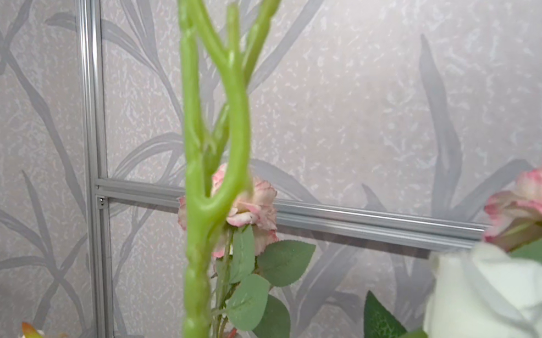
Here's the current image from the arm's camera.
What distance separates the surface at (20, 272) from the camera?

The distance between the lens and the surface at (20, 272) is 58.5 cm.

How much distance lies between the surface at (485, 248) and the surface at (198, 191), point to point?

Measured in 3D, the distance from the surface at (485, 248) to the surface at (198, 191) is 10.5 cm.

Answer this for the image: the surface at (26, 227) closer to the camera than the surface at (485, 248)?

no

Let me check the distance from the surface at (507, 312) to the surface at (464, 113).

Measured in 3D, the distance from the surface at (507, 312) to the surface at (464, 113) is 39.6 cm.

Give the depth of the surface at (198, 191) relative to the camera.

The distance from the camera to the surface at (198, 191) is 7.3 cm.

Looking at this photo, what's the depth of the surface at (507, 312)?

From the lens, the surface at (507, 312) is about 11.7 cm away.

